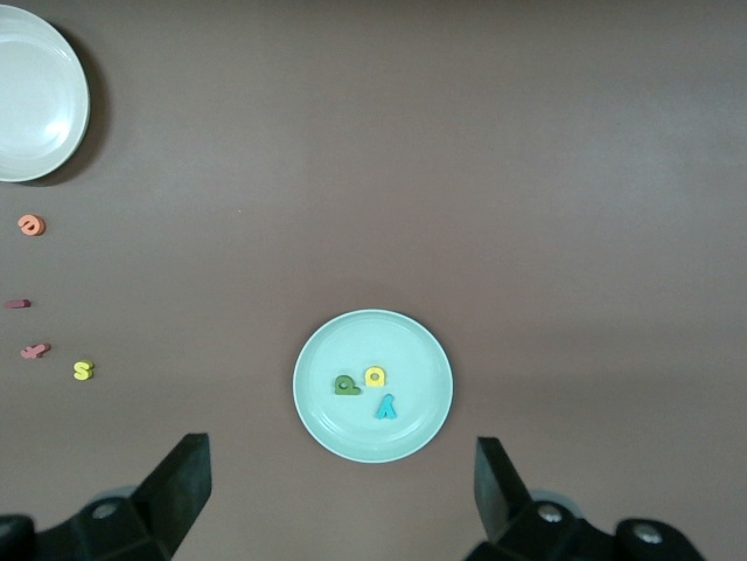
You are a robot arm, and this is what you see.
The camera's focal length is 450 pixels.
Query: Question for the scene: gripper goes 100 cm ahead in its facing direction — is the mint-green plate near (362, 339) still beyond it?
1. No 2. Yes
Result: 1
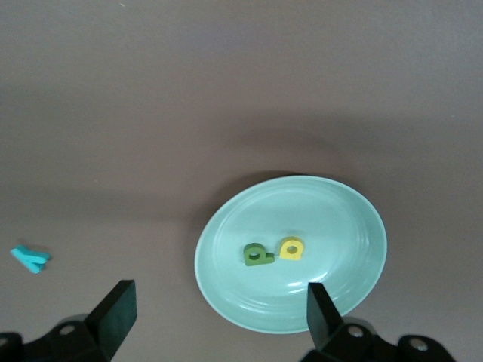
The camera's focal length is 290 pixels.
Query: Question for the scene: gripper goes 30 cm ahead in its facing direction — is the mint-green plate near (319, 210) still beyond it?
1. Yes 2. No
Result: 2
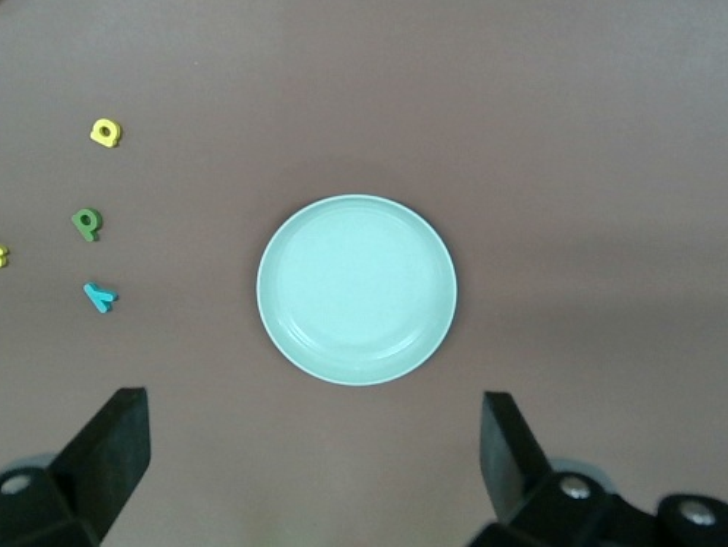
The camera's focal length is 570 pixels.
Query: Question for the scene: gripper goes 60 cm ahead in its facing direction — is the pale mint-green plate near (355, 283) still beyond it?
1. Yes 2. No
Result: 2
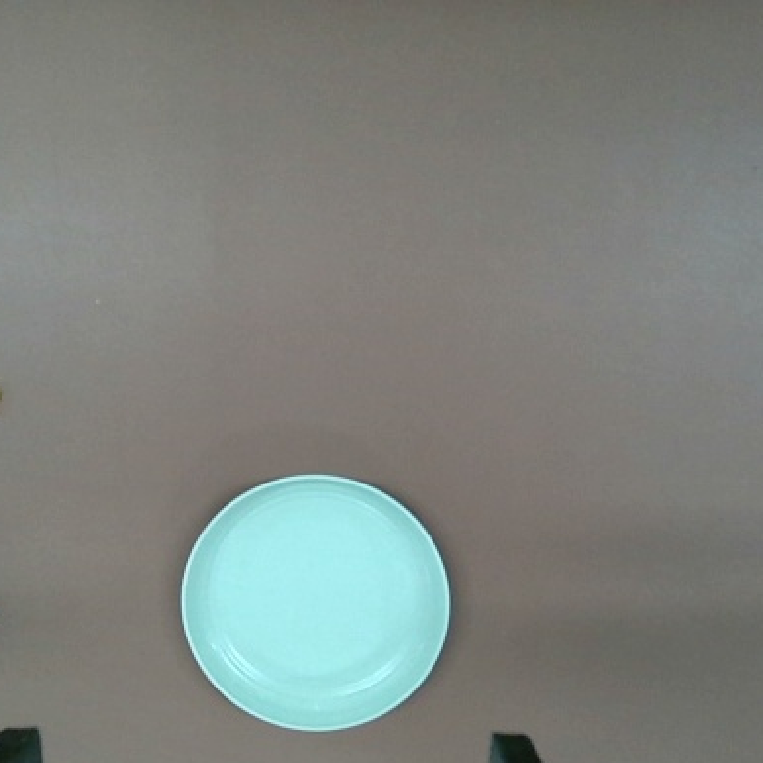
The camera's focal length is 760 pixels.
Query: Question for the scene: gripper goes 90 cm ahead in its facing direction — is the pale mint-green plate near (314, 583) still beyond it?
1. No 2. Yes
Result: 1
